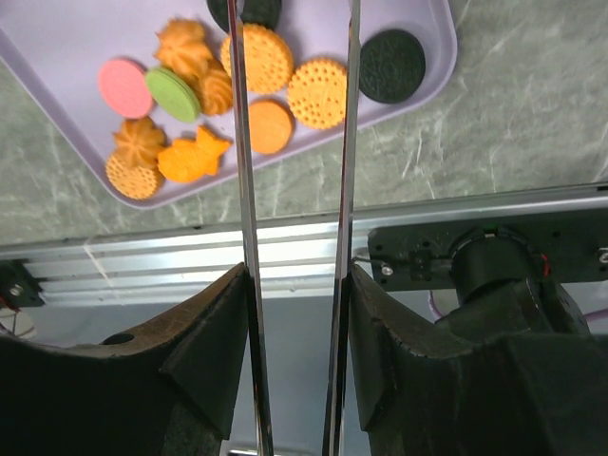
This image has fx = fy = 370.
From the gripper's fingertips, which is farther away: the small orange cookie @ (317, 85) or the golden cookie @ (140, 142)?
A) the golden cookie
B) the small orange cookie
A) the golden cookie
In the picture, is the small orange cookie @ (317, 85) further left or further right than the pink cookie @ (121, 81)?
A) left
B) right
B) right
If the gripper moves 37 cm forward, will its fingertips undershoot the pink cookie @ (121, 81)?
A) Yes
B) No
B) No
